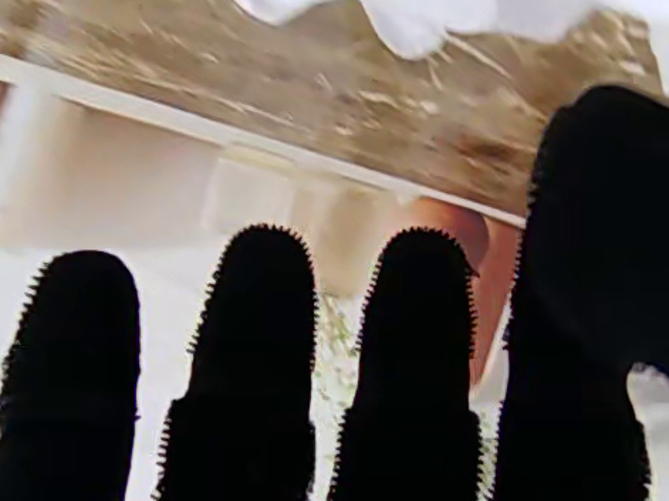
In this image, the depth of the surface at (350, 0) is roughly 29cm.
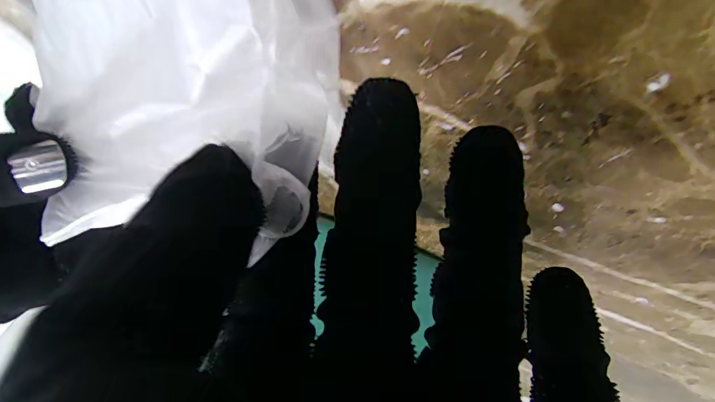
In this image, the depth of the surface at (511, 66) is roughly 11cm.
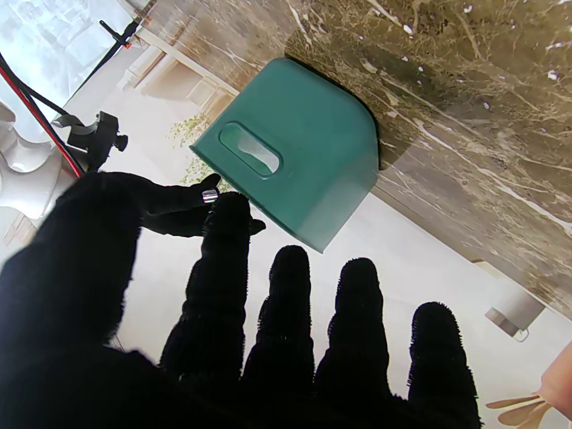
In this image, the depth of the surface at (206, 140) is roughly 34cm.
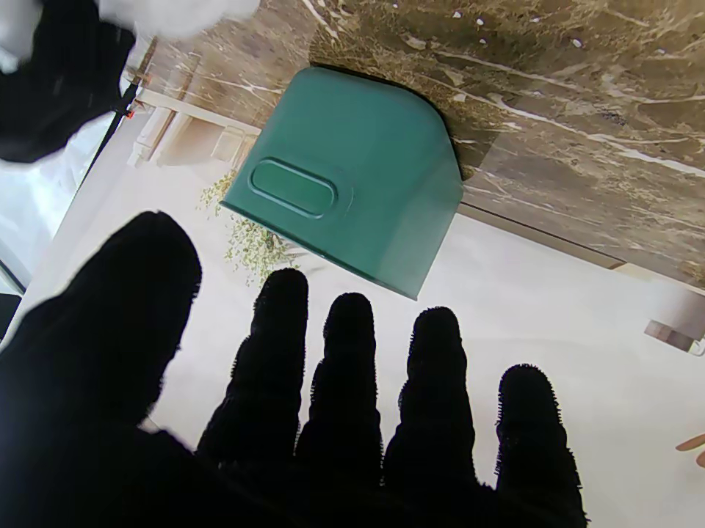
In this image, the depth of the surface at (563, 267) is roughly 58cm.
